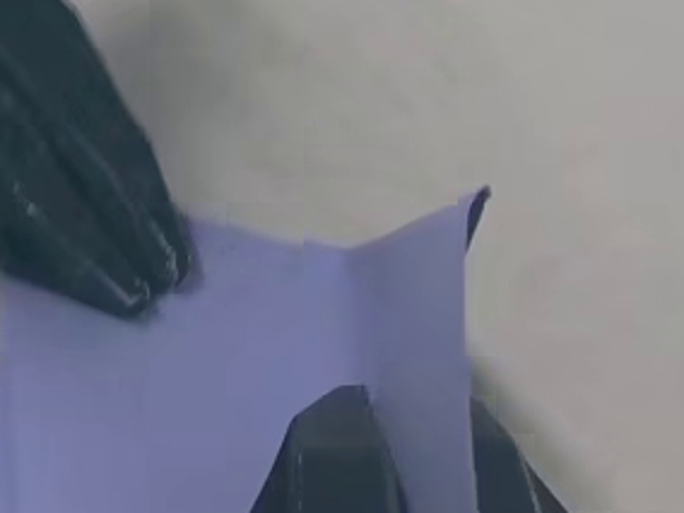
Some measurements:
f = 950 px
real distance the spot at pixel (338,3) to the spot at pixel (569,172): 6.4 centimeters
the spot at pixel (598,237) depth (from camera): 15.1 centimeters
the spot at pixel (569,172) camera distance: 16.1 centimeters
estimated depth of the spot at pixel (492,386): 13.4 centimeters
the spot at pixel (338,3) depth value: 19.6 centimeters
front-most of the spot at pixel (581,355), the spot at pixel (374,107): the spot at pixel (581,355)
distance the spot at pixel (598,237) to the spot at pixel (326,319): 5.3 centimeters
